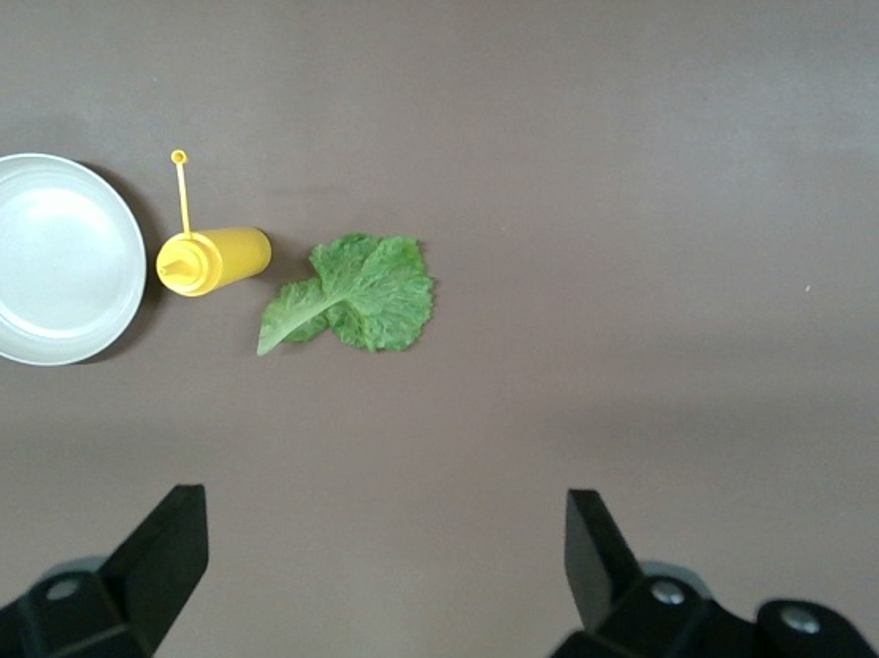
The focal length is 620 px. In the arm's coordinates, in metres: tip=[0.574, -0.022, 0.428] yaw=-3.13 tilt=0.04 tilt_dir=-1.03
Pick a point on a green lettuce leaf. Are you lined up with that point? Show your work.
Green lettuce leaf: pixel (370, 289)
Spot straight below the gripper: (425, 307)
Error right in the image: about -0.051 m
Error up in the image: about 0.019 m
Image right, in the arm's axes = (cos(yaw), sin(yaw)) = (cos(-3.13), sin(-3.13)) = (-1.000, -0.012)
Image up, in the arm's axes = (-sin(yaw), cos(yaw)) = (0.012, -1.000)
Move = error right * image right + error up * image up = -0.051 * (-1.000, -0.012) + 0.019 * (0.012, -1.000) = (0.051, -0.018) m
New position = tip + move = (0.574, -0.022) + (0.051, -0.018) = (0.625, -0.040) m
Length of the move = sqrt(0.051^2 + (-0.018)^2) = 0.054 m
Lined up (within 0.02 m)? 0.054 >= 0.02, so no
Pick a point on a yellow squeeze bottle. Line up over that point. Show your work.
Yellow squeeze bottle: pixel (197, 260)
Spot straight below the gripper: (425, 307)
Error right in the image: about -0.158 m
Error up in the image: about 0.053 m
Image right, in the arm's axes = (cos(yaw), sin(yaw)) = (cos(-3.13), sin(-3.13)) = (-1.000, -0.012)
Image up, in the arm's axes = (-sin(yaw), cos(yaw)) = (0.012, -1.000)
Move = error right * image right + error up * image up = -0.158 * (-1.000, -0.012) + 0.053 * (0.012, -1.000) = (0.159, -0.051) m
New position = tip + move = (0.574, -0.022) + (0.159, -0.051) = (0.733, -0.073) m
Length of the move = sqrt(0.159^2 + (-0.051)^2) = 0.167 m
Lined up before moving (within 0.02 m)? 0.167 >= 0.02, so no
